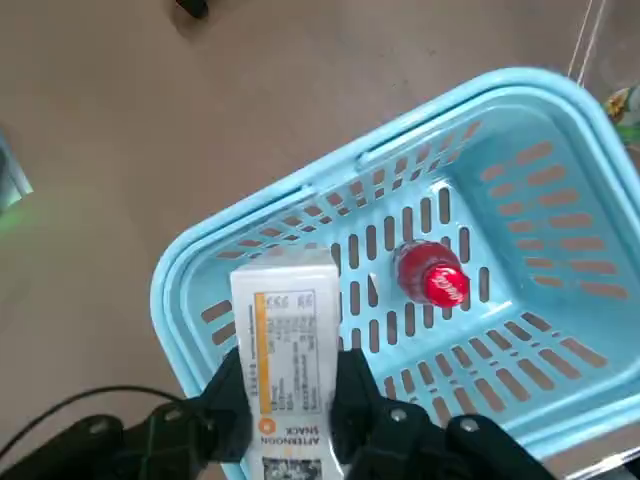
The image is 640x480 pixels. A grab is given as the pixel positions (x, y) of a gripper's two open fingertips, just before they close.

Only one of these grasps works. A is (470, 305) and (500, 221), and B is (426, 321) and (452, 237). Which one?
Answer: B

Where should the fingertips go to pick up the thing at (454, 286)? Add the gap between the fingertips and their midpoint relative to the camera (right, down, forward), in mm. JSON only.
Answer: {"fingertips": [[389, 254], [484, 302]], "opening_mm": 72, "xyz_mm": [78, 23, 266]}

